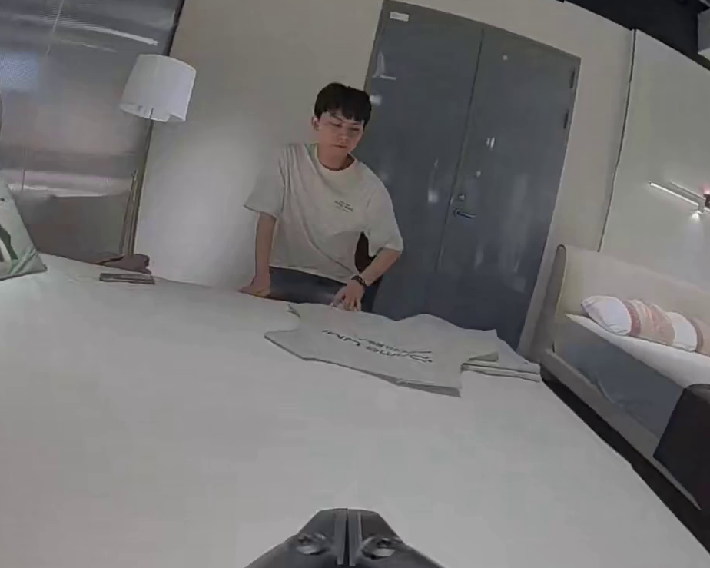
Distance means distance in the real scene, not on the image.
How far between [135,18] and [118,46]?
9.70 inches

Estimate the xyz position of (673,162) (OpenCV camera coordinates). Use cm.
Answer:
(243.0, -99.2, 271.5)

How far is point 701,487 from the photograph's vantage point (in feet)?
3.651

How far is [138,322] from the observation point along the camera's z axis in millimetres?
841

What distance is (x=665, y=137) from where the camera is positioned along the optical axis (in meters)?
2.691

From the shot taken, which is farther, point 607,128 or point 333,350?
point 607,128

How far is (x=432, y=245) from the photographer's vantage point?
2.842 metres

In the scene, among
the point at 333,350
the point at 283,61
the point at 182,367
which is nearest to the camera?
the point at 182,367

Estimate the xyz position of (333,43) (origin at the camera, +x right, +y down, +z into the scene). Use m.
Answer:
(-0.140, -1.585, 2.615)

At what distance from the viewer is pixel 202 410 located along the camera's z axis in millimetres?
554

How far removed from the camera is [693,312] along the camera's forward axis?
2649 millimetres

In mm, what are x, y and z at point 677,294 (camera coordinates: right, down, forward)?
(2379, 26, 2665)

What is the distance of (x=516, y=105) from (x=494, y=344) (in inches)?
86.36

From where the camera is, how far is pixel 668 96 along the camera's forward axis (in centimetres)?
264.0

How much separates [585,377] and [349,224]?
1.605 m

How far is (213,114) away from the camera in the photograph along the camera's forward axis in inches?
104.04

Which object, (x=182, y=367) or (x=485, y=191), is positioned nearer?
(x=182, y=367)

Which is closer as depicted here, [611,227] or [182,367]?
[182,367]

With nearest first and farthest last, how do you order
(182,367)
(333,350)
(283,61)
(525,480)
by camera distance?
(525,480), (182,367), (333,350), (283,61)

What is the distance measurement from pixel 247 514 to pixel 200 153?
2689 mm

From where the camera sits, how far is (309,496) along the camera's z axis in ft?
1.395

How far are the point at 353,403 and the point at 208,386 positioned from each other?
0.231m

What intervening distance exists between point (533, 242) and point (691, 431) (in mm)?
1793
